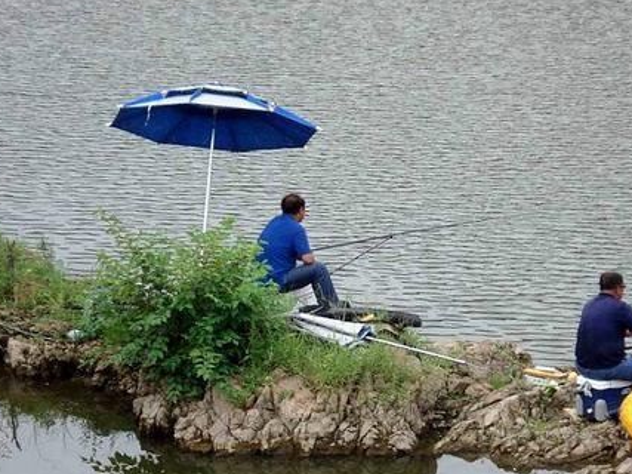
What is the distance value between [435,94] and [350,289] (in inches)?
524

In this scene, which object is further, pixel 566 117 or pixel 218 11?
pixel 218 11

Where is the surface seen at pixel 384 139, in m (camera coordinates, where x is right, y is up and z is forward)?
(1.40, 2.00, 28.26)

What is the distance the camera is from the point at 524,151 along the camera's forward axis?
27.4 meters

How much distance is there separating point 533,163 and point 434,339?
404 inches

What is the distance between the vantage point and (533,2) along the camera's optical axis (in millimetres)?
40885

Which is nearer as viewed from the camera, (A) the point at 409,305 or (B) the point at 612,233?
(A) the point at 409,305

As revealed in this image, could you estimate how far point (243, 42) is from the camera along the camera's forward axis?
36781 millimetres

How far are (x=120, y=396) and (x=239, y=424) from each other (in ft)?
6.86

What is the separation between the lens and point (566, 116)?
1175 inches

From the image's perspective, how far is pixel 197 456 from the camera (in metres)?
14.6

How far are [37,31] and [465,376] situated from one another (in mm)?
24550

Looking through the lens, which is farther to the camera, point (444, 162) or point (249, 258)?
point (444, 162)

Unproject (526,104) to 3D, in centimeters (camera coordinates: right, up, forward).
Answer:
(476, 300, 3092)

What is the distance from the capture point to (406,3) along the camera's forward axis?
41.0m

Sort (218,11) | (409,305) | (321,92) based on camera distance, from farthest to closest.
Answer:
(218,11), (321,92), (409,305)

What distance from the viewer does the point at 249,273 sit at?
15.1 meters

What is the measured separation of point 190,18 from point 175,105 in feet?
77.1

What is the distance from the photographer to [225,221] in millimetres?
15669

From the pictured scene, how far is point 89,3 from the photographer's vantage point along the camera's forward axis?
133 feet

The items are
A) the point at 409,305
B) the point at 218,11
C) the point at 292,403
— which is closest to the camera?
the point at 292,403

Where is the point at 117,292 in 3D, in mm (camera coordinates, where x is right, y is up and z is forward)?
(-2217, -621, 15452)

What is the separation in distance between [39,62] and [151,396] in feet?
66.4
